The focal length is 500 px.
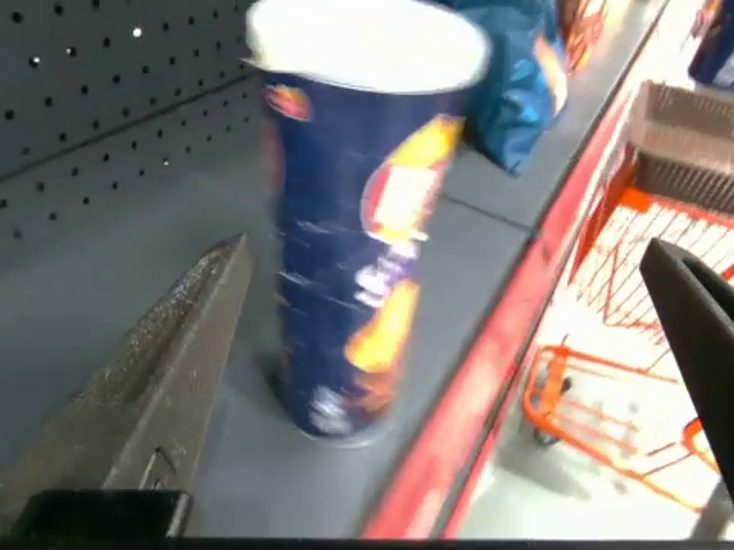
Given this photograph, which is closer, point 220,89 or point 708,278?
point 708,278

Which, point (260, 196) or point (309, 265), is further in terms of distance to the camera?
point (260, 196)

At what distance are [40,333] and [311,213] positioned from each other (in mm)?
205

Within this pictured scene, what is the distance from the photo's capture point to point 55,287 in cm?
31.2

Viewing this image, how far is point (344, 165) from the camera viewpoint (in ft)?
0.514

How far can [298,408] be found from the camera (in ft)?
0.849

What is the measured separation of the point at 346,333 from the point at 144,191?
0.248m

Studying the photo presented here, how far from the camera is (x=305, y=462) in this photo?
10.09 inches

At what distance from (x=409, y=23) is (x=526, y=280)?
269 millimetres

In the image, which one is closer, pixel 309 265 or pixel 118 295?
pixel 309 265

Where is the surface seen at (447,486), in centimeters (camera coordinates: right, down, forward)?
(4.7, 12.4, 28.8)

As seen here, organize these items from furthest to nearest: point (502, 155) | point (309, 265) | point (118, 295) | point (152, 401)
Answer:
point (502, 155) > point (118, 295) > point (309, 265) > point (152, 401)

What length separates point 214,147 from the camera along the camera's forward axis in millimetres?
435

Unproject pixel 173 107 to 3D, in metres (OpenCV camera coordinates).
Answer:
(-0.146, -0.127, 0.395)

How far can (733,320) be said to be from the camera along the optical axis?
0.089 meters

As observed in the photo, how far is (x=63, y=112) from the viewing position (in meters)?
0.327

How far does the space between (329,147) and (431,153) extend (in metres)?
0.034

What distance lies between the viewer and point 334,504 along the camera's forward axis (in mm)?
243

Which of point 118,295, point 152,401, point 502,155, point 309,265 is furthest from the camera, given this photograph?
point 502,155

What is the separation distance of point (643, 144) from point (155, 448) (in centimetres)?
83.8

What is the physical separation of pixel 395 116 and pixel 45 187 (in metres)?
0.291

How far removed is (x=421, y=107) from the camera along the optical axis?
0.146 m

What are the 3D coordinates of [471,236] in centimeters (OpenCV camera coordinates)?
(8.2, -3.0, 38.5)
